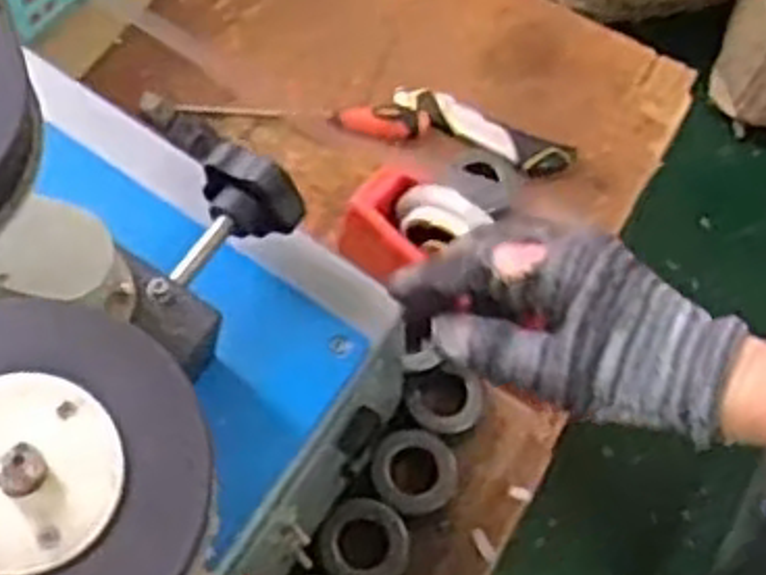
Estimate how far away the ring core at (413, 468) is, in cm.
82.8
